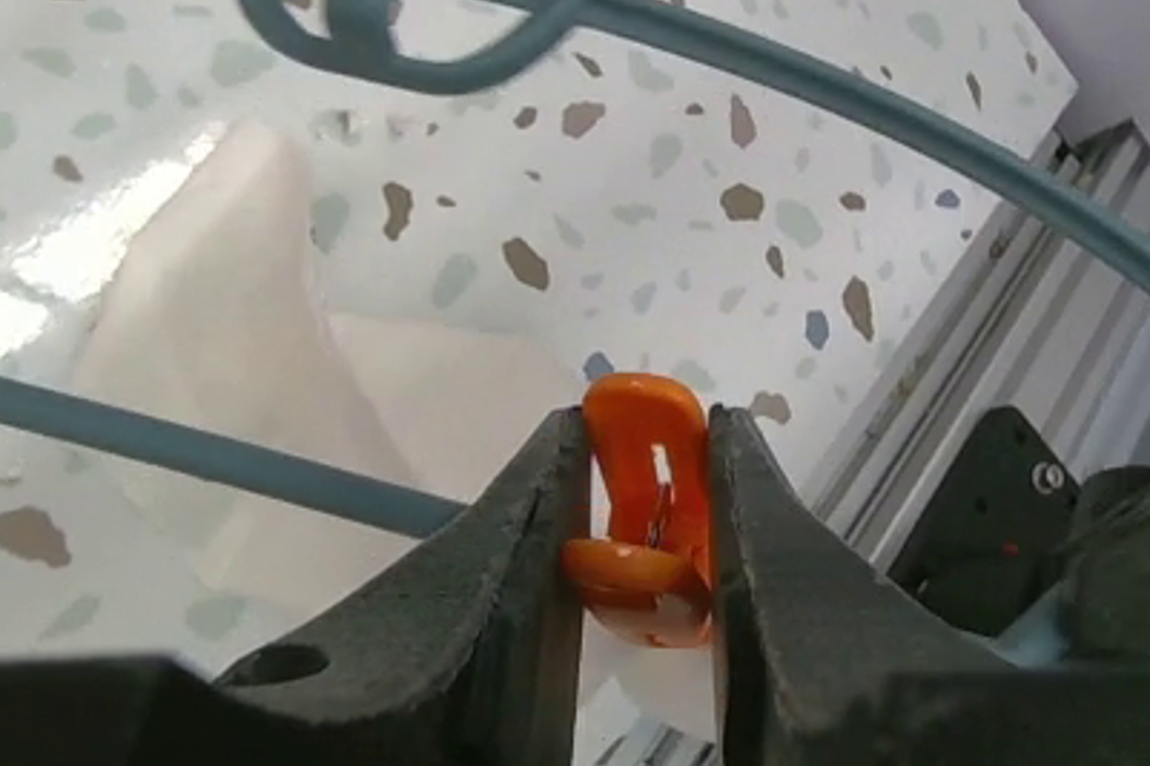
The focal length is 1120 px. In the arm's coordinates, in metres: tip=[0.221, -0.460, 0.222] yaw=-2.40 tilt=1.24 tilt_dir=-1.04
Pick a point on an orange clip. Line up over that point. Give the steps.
Orange clip: pixel (643, 578)
Spot straight below the gripper: (649, 430)
Error right in the picture ≈ -0.004 m
Error up in the picture ≈ -0.019 m
Picture right, in the arm's axes = (cos(yaw), sin(yaw)) = (cos(-2.40), sin(-2.40)) = (-0.737, -0.675)
Picture up, in the arm's axes = (-sin(yaw), cos(yaw)) = (0.675, -0.737)
Move = error right × picture right + error up × picture up = -0.004 × (-0.737, -0.675) + (-0.019) × (0.675, -0.737) = (-0.010, 0.017) m
Target = tip + move = (0.221, -0.460) + (-0.010, 0.017) = (0.211, -0.443) m
Length of the move = √((-0.010)² + 0.017²) = 0.01972 m
Lined up before the move (within 0.02 m)? 0.01972 < 0.02, so yes
